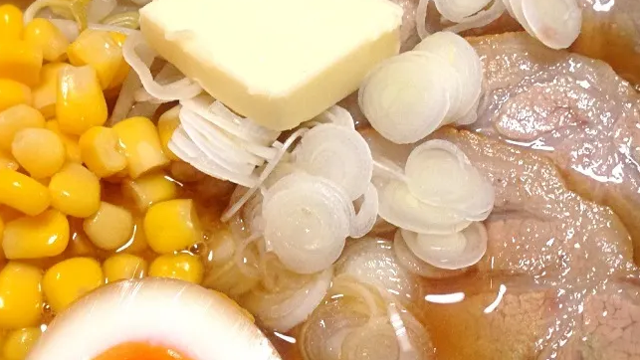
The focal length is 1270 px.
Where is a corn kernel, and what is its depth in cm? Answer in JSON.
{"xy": [80, 100], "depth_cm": 19.8}
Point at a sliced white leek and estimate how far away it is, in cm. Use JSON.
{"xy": [306, 222], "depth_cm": 18.7}
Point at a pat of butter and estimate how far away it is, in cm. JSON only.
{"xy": [273, 34], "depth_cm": 19.4}
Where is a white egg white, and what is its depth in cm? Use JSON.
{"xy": [212, 350], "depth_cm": 18.0}
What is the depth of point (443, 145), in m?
0.191
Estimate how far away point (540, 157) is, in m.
0.192
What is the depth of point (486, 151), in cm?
19.3
